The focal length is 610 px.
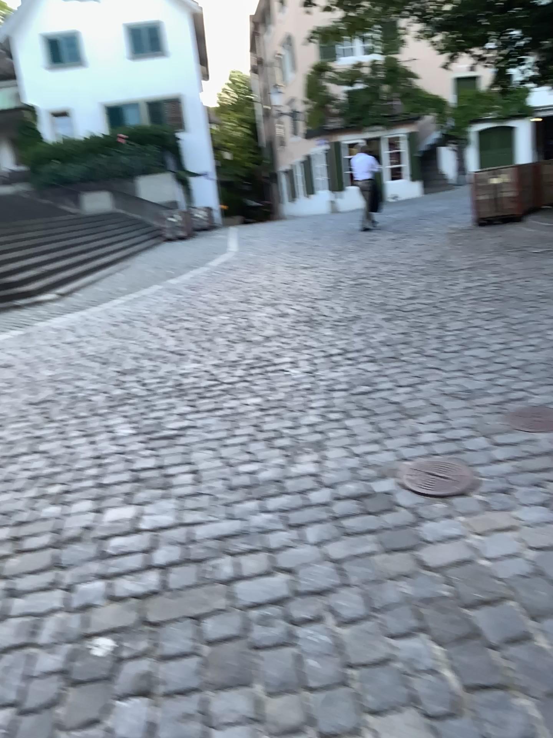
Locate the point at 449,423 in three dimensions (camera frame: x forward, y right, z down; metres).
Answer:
(3.08, 0.87, 0.32)

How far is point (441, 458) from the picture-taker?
8.96 feet

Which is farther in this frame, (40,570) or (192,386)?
(192,386)

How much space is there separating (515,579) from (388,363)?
2.32 m

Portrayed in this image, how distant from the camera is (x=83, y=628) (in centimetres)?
191

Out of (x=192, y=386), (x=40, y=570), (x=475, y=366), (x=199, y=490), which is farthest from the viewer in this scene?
(x=192, y=386)

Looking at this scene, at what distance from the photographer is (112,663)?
69.4 inches

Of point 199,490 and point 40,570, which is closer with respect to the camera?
point 40,570

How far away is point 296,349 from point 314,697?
11.0ft

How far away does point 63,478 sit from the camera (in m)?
3.02

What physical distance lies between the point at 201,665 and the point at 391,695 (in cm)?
53

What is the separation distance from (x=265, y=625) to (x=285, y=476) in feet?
3.21

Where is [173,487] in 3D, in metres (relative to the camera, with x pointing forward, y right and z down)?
(2.79, -0.47, 0.57)

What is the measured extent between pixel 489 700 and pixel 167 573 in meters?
1.11

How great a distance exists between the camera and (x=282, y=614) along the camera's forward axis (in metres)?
1.88

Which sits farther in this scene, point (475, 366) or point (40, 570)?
point (475, 366)

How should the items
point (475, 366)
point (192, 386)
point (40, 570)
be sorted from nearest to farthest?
point (40, 570) < point (475, 366) < point (192, 386)

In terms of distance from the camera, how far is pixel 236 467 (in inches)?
115

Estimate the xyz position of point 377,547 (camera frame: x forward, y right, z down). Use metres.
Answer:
(2.15, 0.36, 0.65)

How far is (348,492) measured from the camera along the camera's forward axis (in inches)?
100

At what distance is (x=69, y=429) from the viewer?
369 centimetres

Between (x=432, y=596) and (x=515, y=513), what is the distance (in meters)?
0.59

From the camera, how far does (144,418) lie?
3.74 metres
